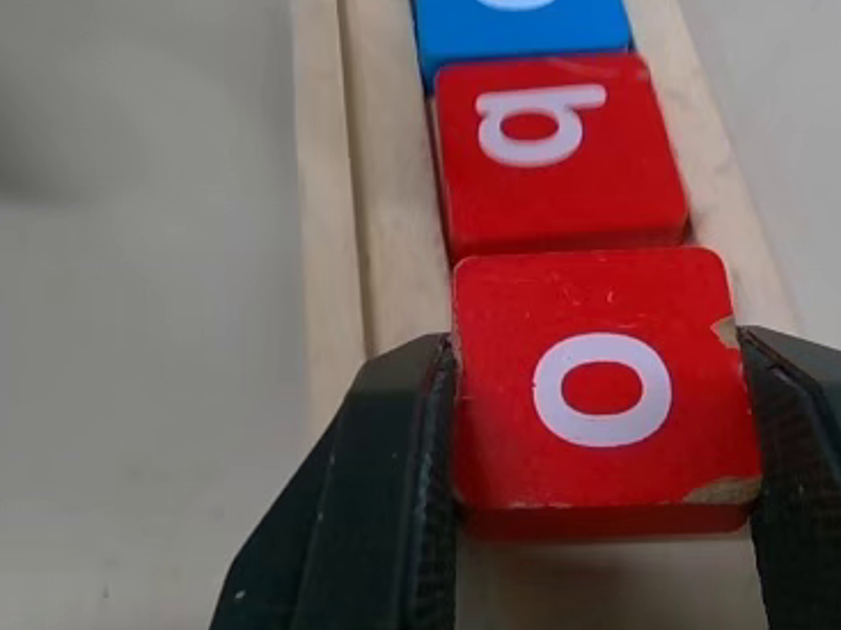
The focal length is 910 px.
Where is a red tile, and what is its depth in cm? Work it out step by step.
Pixel: (601, 404)
Edge pixels: (598, 253), (609, 537)
Size in the image = √((609 − 598)² + (537 − 253)²) = 284 px
Physical size ≈ 3.1 cm
Depth = focal length × physical size / size in the image = 910 × 3.1 / 284 = 9.9 cm
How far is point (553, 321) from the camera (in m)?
0.097
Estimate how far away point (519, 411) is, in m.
0.091
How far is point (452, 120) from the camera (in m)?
0.118
